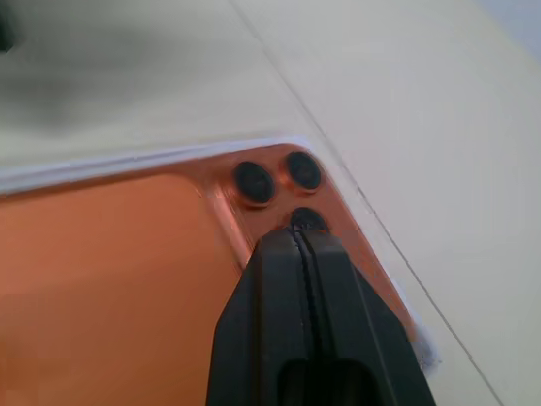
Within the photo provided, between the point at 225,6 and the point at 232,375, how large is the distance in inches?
9.25

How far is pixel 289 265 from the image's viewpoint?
0.234 feet

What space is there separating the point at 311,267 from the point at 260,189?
0.263ft

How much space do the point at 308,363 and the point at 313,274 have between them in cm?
1.7

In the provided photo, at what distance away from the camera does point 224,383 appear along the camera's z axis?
5.5 centimetres

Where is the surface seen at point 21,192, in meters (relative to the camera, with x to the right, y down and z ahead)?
(-0.076, -0.003, 0.117)

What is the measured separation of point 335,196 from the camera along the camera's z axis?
0.17m

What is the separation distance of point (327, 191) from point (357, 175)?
43mm

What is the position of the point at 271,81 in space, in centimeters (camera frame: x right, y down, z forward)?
(0.0, -6.7, 22.0)

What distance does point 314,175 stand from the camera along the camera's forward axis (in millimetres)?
170

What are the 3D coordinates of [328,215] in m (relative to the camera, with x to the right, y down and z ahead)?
(0.023, 0.005, 0.160)

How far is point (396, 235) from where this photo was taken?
0.640ft

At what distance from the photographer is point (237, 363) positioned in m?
0.06

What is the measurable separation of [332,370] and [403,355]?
1.2 cm

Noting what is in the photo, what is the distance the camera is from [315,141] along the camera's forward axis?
207 mm

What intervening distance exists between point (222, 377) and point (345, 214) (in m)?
0.12

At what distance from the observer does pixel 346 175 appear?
0.668ft

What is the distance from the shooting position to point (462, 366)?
166mm
